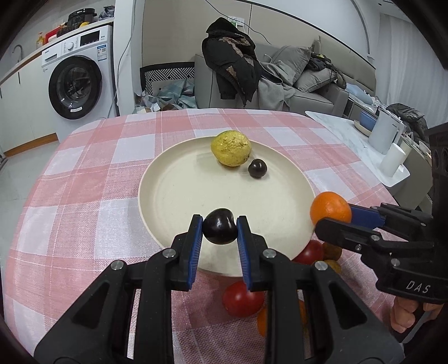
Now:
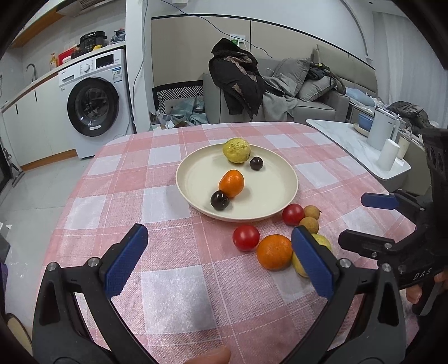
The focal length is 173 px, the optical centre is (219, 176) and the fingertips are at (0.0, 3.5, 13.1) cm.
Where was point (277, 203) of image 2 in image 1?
[288, 236]
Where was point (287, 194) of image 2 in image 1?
[300, 220]
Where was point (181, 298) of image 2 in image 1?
out of view
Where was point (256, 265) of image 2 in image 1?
[254, 332]
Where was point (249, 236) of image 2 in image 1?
[248, 301]
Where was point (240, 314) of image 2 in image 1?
out of view
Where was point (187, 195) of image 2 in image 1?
[152, 218]
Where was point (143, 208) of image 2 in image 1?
[96, 232]
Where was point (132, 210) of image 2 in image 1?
[83, 234]
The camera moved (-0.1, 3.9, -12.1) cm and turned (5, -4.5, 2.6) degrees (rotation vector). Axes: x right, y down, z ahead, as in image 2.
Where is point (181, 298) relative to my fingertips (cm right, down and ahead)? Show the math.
Same point in image 1: out of view, so can't triangulate
Depth by eye: about 18.2 cm
Right of the camera: about -5.1 cm
Down from the camera: about 16.1 cm
From the fingertips = (right, down, depth) - fingertips = (-5.1, 16.1, 18.2) - (0.0, 3.5, 13.1) = (-5.1, 12.6, 5.1) cm
Is that point where the fingertips would close? no
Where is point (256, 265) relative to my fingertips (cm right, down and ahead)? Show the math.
Same point in image 1: (254, 332)
Lens distortion: too large to triangulate
Depth by eye: about 22.4 cm
Right of the camera: about 5.4 cm
Down from the camera: about 13.0 cm
From the fingertips = (right, down, depth) - fingertips = (5.4, 13.0, 22.4) - (0.0, 3.5, 13.1) = (5.4, 9.5, 9.3) cm
Is that point where the fingertips would close? no
